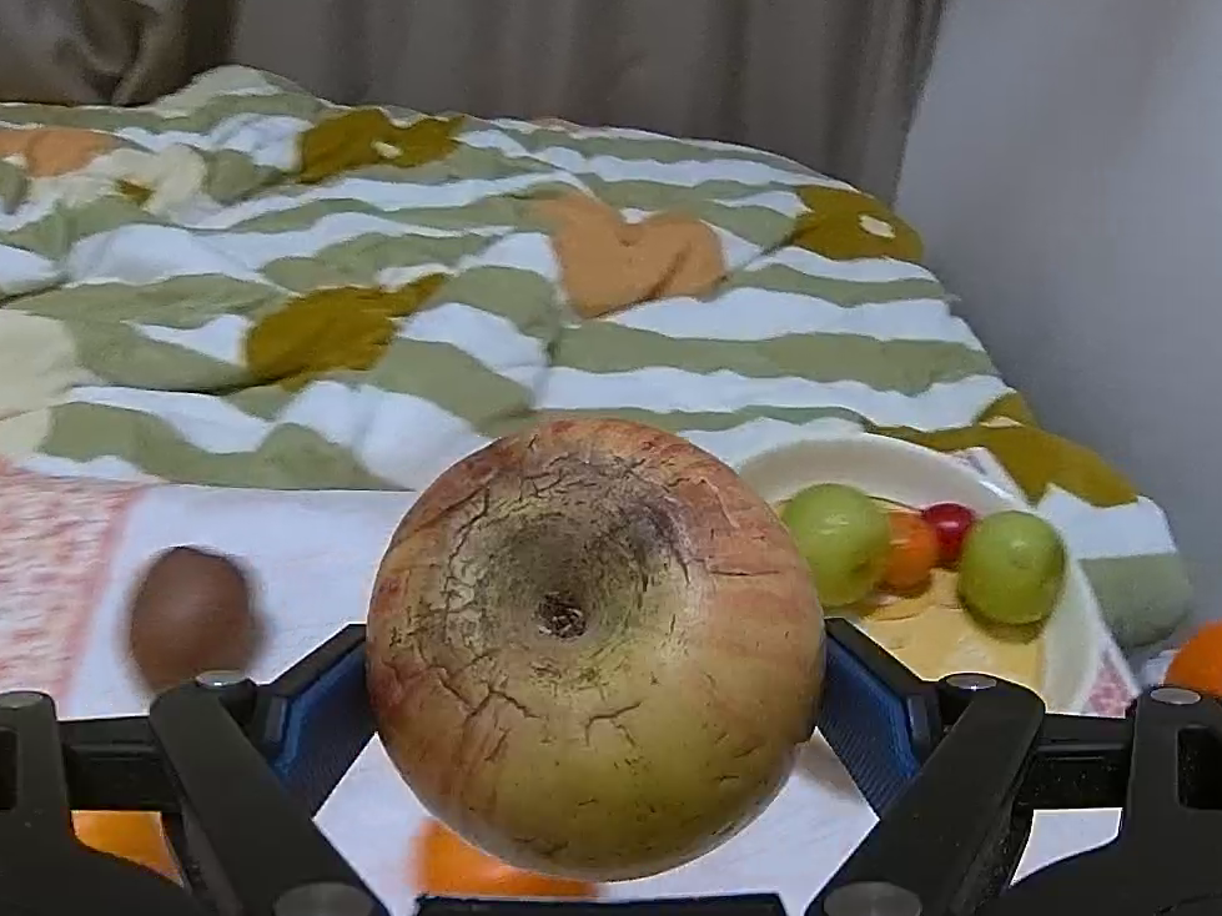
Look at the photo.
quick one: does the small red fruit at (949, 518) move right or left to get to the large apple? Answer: Left.
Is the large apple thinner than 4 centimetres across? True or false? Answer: False.
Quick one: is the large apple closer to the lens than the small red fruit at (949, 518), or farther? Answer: Closer.
